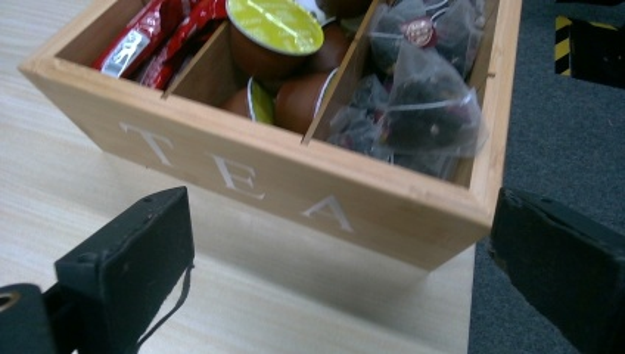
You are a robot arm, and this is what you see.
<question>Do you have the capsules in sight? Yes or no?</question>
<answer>Yes</answer>
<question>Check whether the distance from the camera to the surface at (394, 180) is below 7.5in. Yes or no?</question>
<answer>Yes</answer>
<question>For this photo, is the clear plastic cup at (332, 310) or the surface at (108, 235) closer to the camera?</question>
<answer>Not found</answer>
